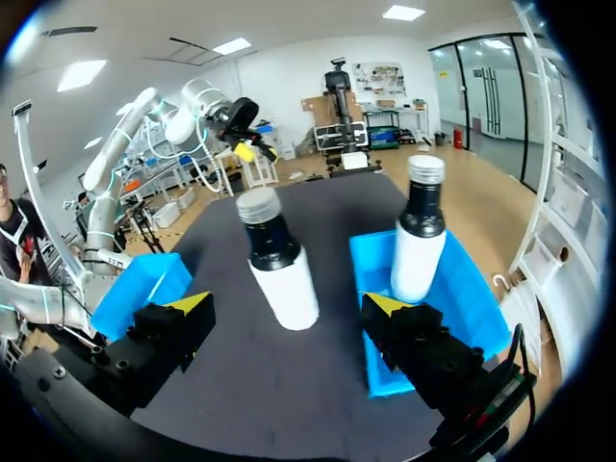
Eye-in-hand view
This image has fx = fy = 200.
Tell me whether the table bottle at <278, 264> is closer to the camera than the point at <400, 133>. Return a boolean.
True

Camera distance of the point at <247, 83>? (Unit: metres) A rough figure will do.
Looks like 3.43 metres.

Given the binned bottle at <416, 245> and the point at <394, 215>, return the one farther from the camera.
It would be the point at <394, 215>.

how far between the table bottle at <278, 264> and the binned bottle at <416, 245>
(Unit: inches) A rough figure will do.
Roughly 6 inches.

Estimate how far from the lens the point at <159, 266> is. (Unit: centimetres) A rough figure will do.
Its depth is about 39 centimetres.

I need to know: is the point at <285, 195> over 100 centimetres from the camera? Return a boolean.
False

